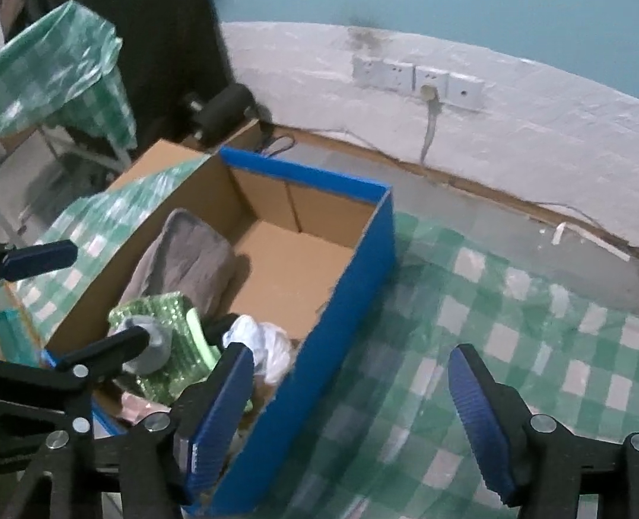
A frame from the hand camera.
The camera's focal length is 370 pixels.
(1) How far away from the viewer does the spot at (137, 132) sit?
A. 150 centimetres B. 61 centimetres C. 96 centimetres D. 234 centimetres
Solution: C
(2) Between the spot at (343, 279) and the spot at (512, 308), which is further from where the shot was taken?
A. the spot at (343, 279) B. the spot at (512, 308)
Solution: B
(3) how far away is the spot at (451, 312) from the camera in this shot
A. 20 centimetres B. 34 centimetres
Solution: B
